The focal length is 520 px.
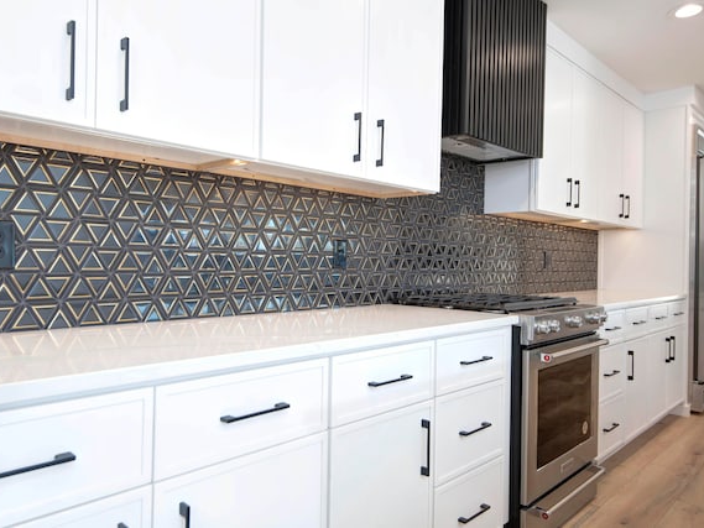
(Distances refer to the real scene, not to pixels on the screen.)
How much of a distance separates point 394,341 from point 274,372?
434 millimetres

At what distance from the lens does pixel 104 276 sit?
1502mm

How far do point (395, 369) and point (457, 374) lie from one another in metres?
0.33

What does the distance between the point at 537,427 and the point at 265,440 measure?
1298 millimetres

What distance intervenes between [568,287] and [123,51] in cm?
361

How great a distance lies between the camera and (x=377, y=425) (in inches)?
59.5

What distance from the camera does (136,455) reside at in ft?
3.28

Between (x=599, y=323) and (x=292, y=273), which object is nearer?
(x=292, y=273)

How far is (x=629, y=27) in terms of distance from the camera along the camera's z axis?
3.06 metres

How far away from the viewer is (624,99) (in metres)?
3.90

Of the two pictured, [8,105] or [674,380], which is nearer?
[8,105]

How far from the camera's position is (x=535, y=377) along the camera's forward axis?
2.06m

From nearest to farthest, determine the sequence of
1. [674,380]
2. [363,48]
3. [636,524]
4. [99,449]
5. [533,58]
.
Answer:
[99,449] < [363,48] < [636,524] < [533,58] < [674,380]

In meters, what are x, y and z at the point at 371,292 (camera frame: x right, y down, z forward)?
(0.09, 0.13, 2.35)

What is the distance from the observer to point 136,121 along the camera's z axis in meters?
1.24

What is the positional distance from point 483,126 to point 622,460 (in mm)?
2139

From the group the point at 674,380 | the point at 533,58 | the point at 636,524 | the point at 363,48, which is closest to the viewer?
the point at 363,48

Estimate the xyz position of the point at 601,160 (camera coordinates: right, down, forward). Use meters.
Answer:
(1.74, -0.72, 3.60)

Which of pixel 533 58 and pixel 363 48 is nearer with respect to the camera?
pixel 363 48

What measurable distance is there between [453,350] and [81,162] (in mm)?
1281

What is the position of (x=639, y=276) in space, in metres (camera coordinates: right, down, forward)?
(2.36, 0.10, 4.25)

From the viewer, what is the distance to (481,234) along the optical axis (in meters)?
3.03

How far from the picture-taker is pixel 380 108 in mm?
1881
